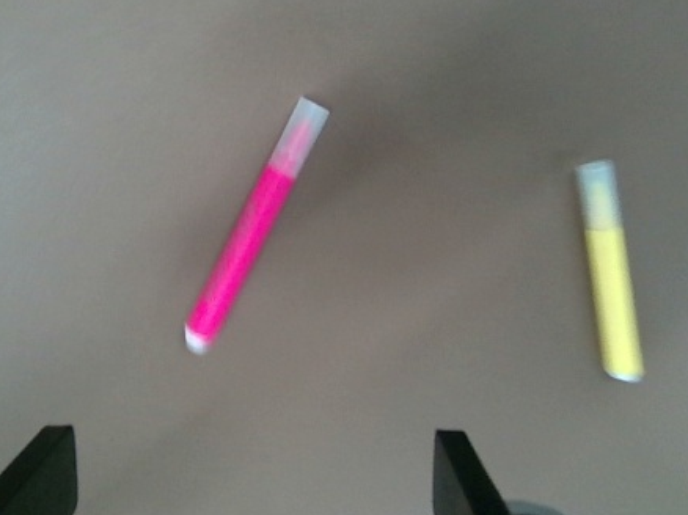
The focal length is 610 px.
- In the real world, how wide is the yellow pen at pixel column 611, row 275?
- 2.2 cm.
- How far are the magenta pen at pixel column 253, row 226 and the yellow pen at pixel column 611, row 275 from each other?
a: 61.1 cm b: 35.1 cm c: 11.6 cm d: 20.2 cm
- d
